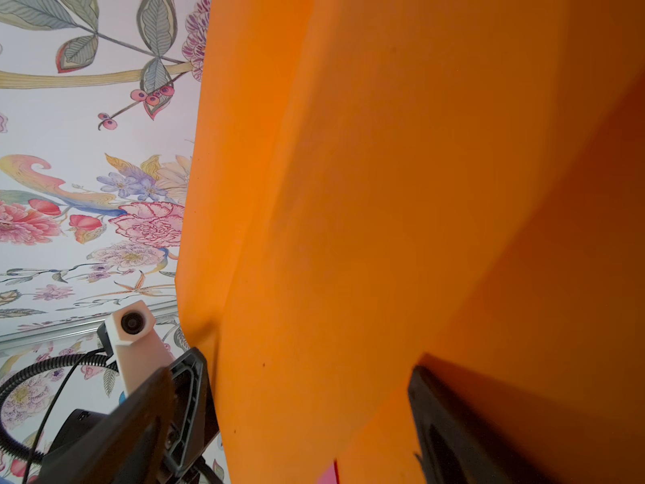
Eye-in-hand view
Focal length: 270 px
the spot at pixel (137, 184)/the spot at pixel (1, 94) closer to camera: the spot at pixel (1, 94)
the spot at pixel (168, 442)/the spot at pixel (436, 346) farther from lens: the spot at pixel (168, 442)
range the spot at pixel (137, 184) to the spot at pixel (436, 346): 38.3 cm
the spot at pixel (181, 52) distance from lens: 21.9 cm
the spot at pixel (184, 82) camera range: 24.2 cm
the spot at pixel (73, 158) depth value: 26.7 cm
